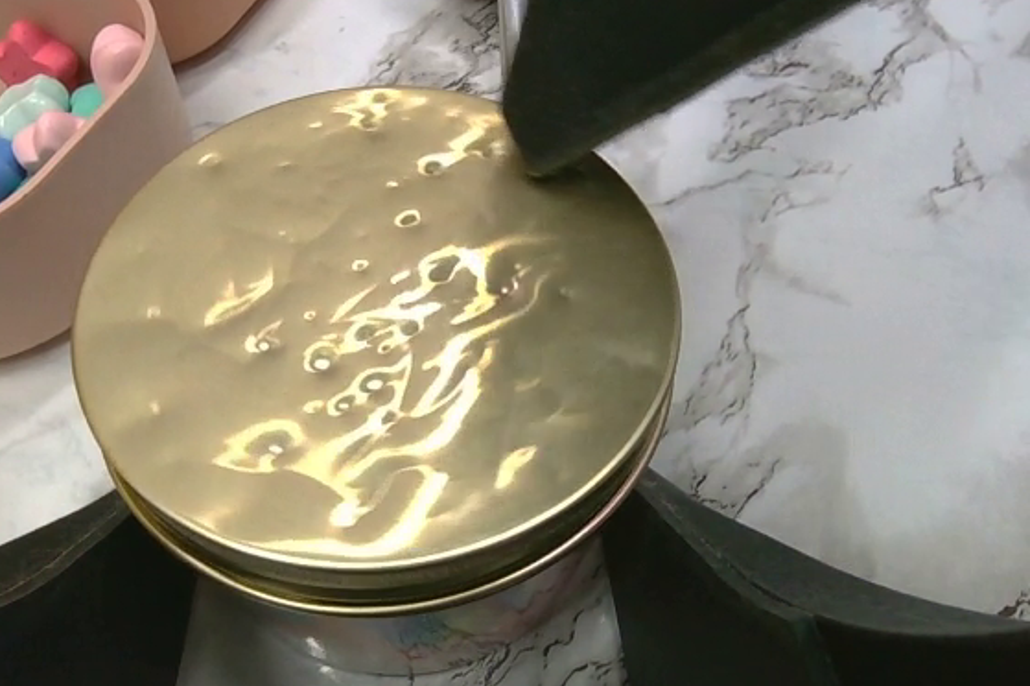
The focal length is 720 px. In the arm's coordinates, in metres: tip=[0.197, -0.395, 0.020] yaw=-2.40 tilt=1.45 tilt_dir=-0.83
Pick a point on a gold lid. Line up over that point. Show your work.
Gold lid: pixel (369, 351)
Spot straight below the gripper: (414, 470)
Gap right in the image ≈ -0.004 m
Gap up in the image ≈ -0.013 m, ignoring height (the point only appears above the landing spot because of the viewpoint)
Image right, in the arm's axes = (cos(yaw), sin(yaw)) = (cos(-2.40), sin(-2.40)) = (-0.737, -0.675)
Image up, in the arm's axes = (-sin(yaw), cos(yaw)) = (0.675, -0.737)
Move = gap right · image right + gap up · image up = -0.004 · (-0.737, -0.675) + (-0.013) · (0.675, -0.737) = (-0.006, 0.012) m
New position = tip + move = (0.197, -0.395) + (-0.006, 0.012) = (0.191, -0.383) m
Distance to move = √((-0.006)² + 0.012²) = 0.013 m
Lined up before the move (within 0.02 m)? 0.013 < 0.02, so yes
